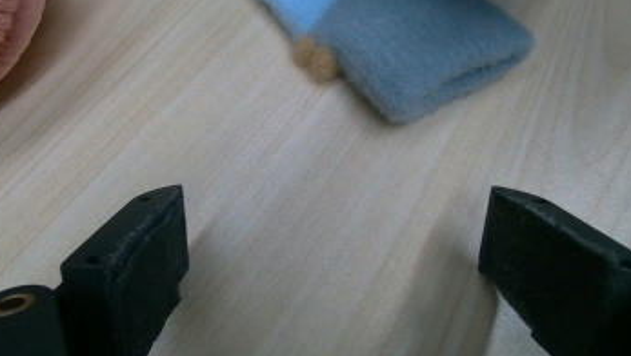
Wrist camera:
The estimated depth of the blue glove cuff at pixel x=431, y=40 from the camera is 12 cm.
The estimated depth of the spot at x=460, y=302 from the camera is 10 cm.
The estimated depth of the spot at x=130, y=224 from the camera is 7 cm.
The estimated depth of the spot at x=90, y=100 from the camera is 13 cm.
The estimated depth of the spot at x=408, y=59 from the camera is 12 cm.
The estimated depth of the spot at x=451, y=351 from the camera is 10 cm.
